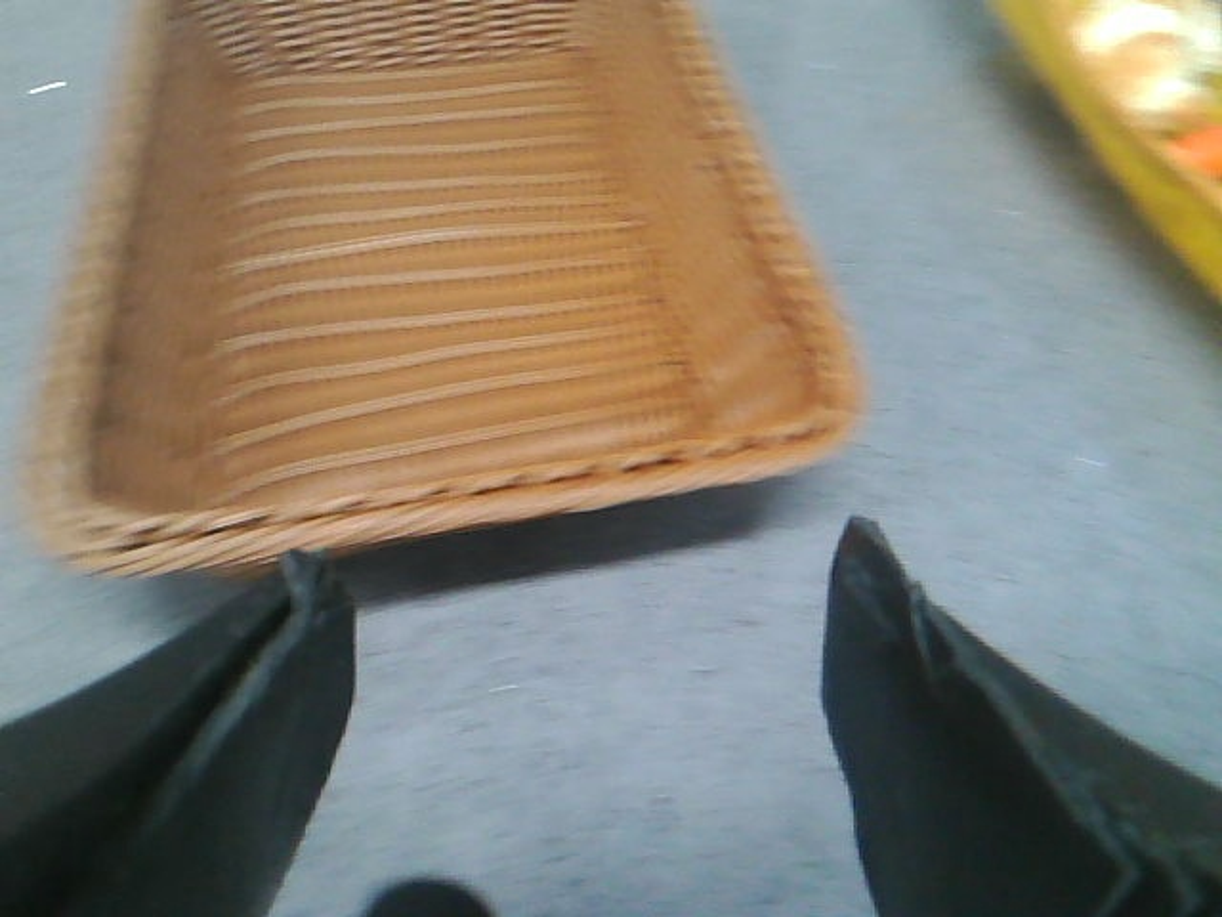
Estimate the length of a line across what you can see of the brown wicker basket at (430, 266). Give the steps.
Real size ≈ 23.9 cm
Opposite edges: (69, 287), (820, 287)
Size in the image = 820 - 69 = 751 px
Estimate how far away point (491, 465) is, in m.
0.326
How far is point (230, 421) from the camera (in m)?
0.331
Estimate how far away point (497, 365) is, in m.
0.354
